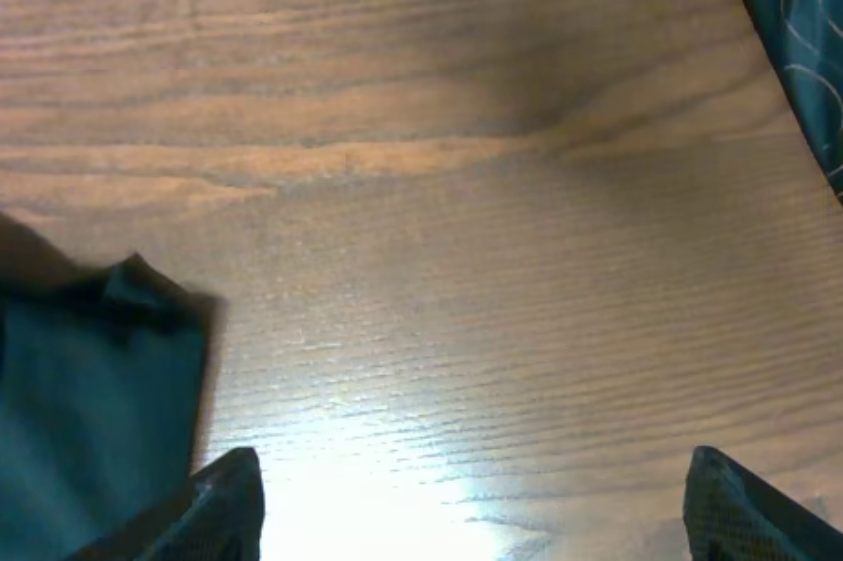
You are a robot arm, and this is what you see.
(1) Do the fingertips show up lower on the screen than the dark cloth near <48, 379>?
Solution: Yes.
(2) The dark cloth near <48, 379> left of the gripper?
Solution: Yes.
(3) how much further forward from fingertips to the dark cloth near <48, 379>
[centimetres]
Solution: 14.8 centimetres.
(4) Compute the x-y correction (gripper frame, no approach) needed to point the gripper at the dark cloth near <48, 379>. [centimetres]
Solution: 19.1 centimetres left / 7.9 centimetres down.
